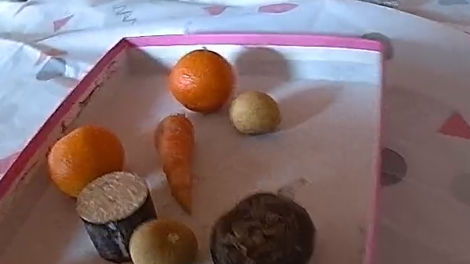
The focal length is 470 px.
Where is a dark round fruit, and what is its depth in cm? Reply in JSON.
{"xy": [265, 238], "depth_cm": 19.0}
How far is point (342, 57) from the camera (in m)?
0.30
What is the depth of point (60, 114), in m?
0.26
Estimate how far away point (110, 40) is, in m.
0.38
